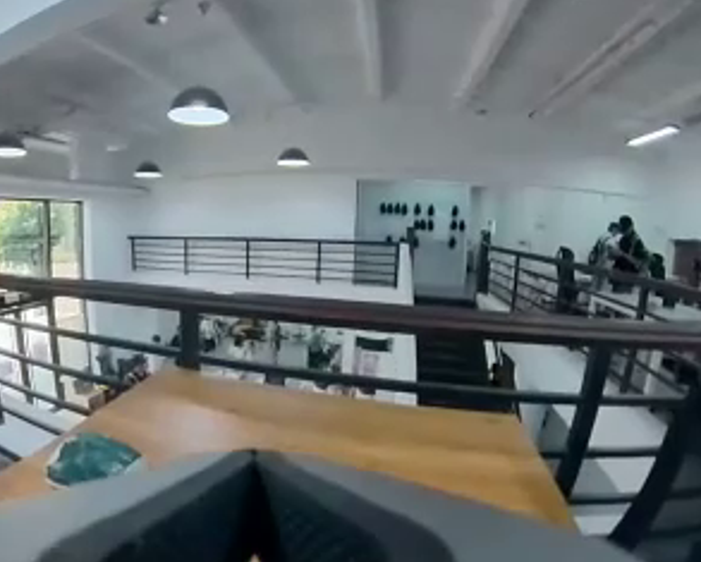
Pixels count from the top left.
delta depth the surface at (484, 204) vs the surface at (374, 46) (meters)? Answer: 2.40 meters.
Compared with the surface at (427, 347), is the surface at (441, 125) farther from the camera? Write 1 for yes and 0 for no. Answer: 1
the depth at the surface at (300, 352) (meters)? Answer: 5.93 meters.
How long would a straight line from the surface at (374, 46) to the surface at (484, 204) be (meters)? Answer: 3.55 meters.
